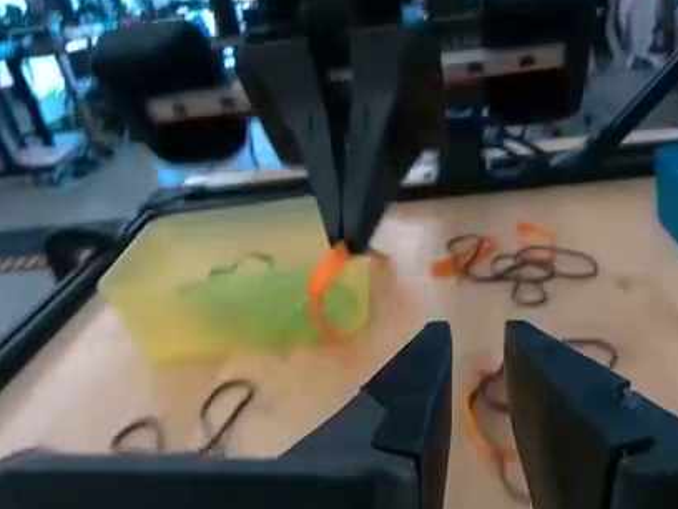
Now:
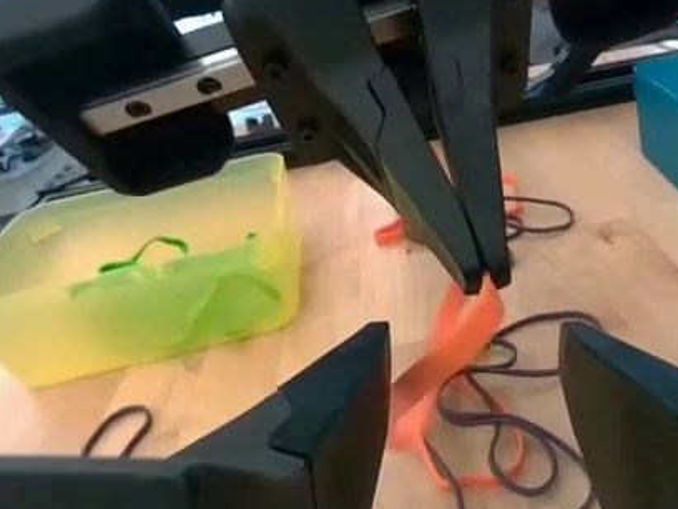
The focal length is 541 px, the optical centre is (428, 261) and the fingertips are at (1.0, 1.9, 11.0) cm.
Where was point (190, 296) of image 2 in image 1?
[285, 302]
